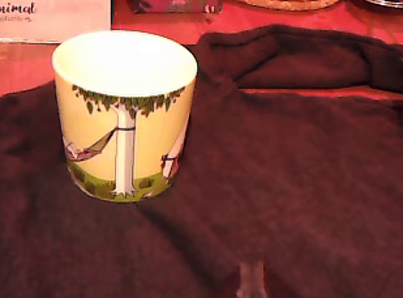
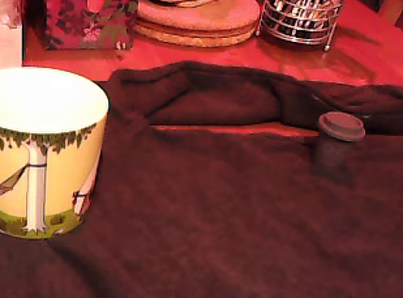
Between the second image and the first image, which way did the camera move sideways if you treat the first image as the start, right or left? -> Right.
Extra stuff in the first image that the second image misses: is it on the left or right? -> Left.
